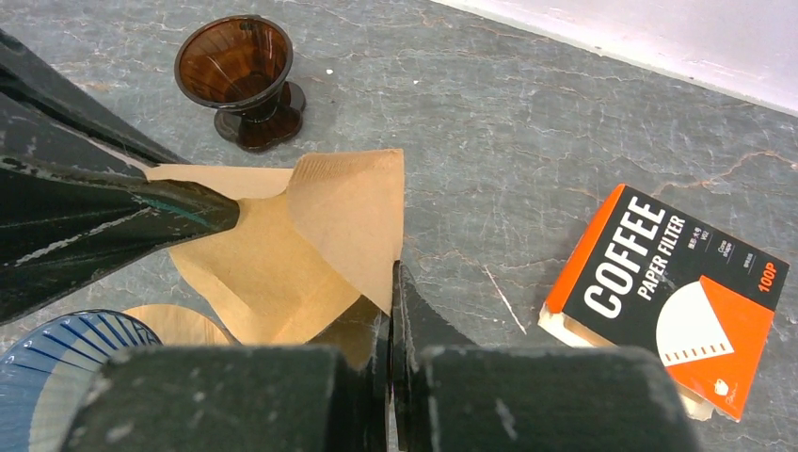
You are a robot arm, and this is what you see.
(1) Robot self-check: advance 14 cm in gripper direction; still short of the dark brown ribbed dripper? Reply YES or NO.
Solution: YES
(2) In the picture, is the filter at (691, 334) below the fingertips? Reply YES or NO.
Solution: YES.
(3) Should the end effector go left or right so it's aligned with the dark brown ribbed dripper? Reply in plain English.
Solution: For the dark brown ribbed dripper, it's left.
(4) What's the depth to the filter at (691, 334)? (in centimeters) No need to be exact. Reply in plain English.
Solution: Close to 29 cm.
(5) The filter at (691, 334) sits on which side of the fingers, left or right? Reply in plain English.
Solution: Should be right.
